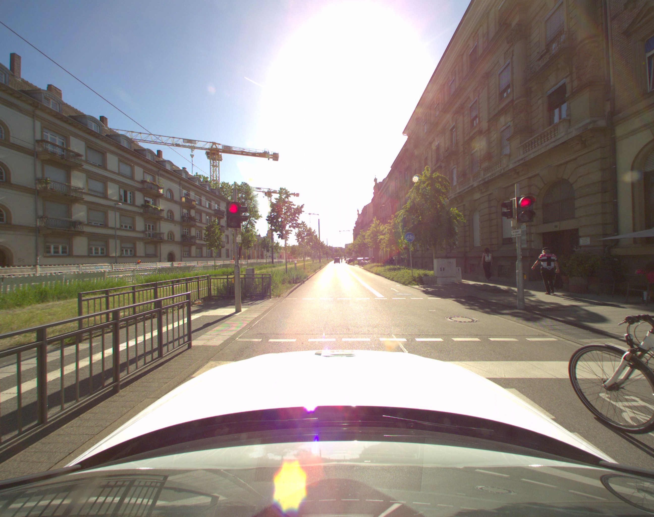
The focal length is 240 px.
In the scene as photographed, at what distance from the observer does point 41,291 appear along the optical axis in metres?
10.4

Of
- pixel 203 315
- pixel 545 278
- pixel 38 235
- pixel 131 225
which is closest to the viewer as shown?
pixel 203 315

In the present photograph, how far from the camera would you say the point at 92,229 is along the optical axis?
83.0 feet

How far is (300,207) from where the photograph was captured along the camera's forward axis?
16948 mm

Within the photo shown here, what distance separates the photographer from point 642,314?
209 cm

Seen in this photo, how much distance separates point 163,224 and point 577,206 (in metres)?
43.1

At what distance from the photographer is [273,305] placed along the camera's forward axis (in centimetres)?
813

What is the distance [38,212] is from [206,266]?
13.5 metres

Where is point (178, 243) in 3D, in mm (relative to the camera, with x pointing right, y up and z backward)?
(-24345, 2105, -38982)

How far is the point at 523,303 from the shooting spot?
7.64 meters

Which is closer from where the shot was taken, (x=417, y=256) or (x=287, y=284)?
(x=287, y=284)

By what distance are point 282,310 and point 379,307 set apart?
9.75 ft

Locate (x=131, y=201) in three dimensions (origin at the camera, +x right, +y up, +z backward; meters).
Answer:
(-24.87, 6.76, -30.39)

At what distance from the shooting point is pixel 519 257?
14164mm

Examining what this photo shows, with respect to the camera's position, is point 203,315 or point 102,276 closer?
point 203,315

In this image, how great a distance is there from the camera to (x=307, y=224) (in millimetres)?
26993

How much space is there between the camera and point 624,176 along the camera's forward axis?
8.88m

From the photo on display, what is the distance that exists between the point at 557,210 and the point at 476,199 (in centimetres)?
655

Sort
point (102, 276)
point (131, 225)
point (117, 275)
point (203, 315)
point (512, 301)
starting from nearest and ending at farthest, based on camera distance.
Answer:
1. point (203, 315)
2. point (512, 301)
3. point (102, 276)
4. point (117, 275)
5. point (131, 225)

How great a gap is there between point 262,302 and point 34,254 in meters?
25.4

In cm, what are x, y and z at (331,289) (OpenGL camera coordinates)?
(1, -161, -1214)

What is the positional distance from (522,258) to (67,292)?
22984mm

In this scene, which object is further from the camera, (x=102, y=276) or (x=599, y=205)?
(x=102, y=276)
